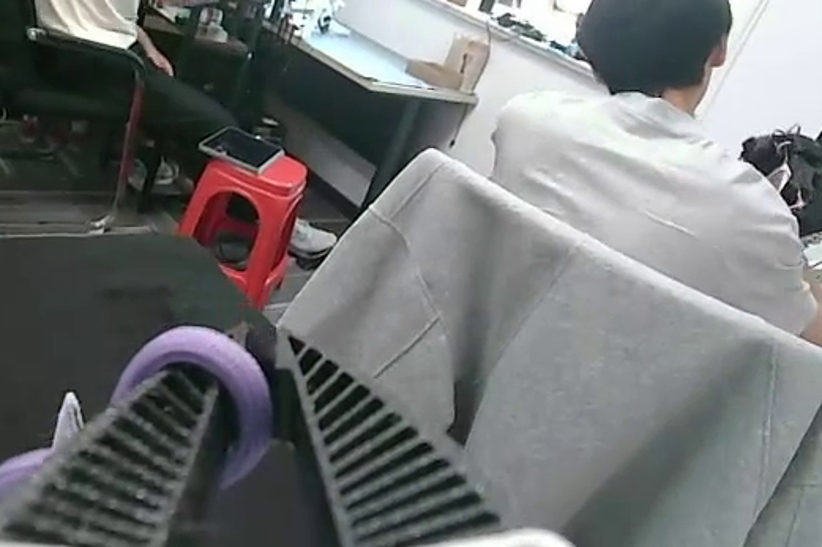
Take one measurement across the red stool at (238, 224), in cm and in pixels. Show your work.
True size ~ 29.6 cm
Edges: (184, 212), (289, 236)
Size in the image = sqrt((289 - 184)**2 + (236 - 212)**2) = 108 px
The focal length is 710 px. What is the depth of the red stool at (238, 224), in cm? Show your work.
Depth = focal length * true size / size in the image = 710 * 29.6 / 108 = 194.6 cm
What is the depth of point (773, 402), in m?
0.650
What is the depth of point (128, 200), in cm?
238.6
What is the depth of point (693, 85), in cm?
98.8
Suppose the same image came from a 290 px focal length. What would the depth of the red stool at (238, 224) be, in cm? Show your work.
Depth = focal length * true size / size in the image = 290 * 29.6 / 108 = 79.5 cm
